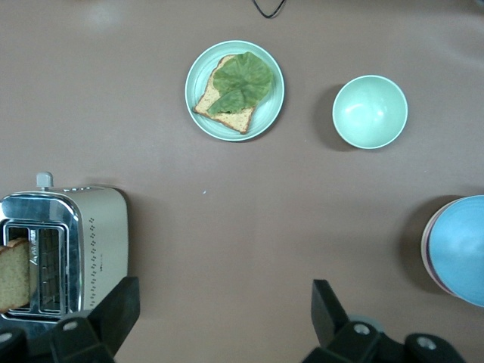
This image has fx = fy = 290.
<question>How far would my fingertips travel in a straight line to get to the toaster? Use cm.</question>
<answer>The gap is 41.5cm.</answer>
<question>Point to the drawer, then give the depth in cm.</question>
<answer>I can't tell, because I don't see any drawer.</answer>
